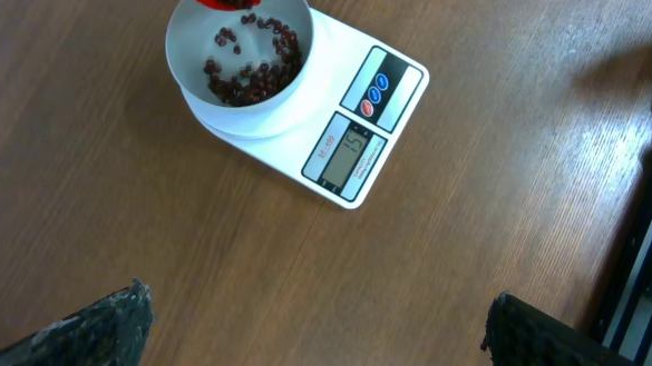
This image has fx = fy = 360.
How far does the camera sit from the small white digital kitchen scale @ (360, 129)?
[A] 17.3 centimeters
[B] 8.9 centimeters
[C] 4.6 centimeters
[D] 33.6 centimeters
[D]
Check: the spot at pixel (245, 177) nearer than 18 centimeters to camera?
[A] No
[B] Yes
[A]
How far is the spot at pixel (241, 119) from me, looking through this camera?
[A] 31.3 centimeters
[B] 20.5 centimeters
[A]
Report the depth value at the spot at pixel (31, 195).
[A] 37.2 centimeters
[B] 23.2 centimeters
[A]
